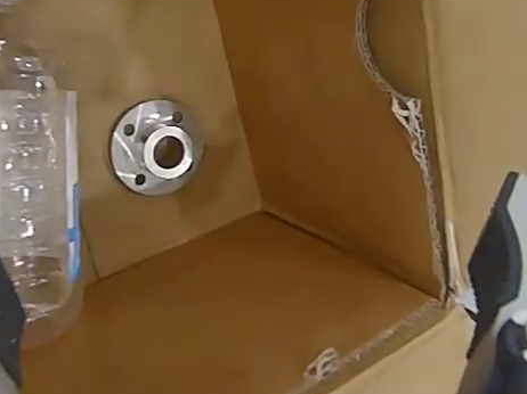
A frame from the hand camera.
<question>Is the breadth of the small metal flange seen at (154, 148) smaller than 0.83 inches?</question>
<answer>no</answer>
